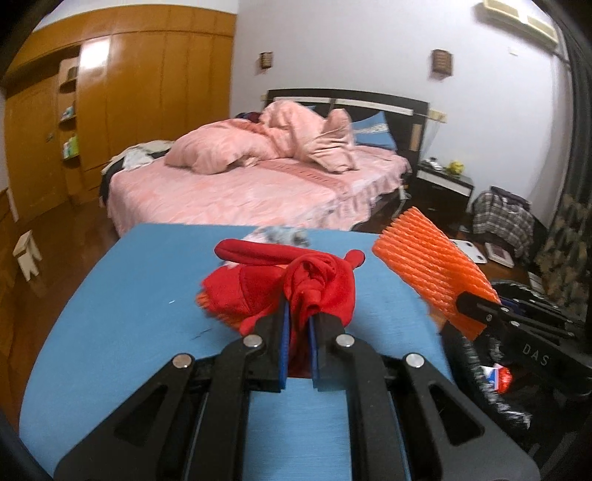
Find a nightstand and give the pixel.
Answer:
(440, 188)

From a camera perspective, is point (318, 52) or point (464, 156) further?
point (318, 52)

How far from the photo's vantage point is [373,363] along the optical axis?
0.196 ft

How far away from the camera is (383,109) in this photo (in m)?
1.754

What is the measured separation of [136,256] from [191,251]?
4.61 inches

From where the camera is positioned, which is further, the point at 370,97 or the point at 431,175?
the point at 370,97

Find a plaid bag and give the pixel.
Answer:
(503, 218)

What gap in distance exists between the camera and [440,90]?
54.54 inches

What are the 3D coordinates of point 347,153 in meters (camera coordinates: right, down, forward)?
(0.252, -0.451, 1.062)

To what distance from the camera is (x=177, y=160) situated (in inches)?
39.61

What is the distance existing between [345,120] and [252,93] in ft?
7.930

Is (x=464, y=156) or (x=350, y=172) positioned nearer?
(x=350, y=172)

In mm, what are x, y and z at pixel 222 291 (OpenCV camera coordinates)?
(-91, 58, 262)

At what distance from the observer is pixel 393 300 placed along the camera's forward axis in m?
0.310

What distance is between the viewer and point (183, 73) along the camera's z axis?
2134 millimetres

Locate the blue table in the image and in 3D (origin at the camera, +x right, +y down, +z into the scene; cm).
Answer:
(130,289), at (-26.2, 7.2, 28.0)

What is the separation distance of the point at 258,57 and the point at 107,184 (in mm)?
2620

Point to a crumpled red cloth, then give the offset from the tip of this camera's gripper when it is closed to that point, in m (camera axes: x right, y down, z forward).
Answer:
(318, 285), offset (0.011, -0.014, -0.018)

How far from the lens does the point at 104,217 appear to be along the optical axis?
162.4 cm

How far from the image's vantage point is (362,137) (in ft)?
5.741

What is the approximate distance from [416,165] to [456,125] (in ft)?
1.932

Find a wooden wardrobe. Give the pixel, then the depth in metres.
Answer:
(130,92), 1.701 metres
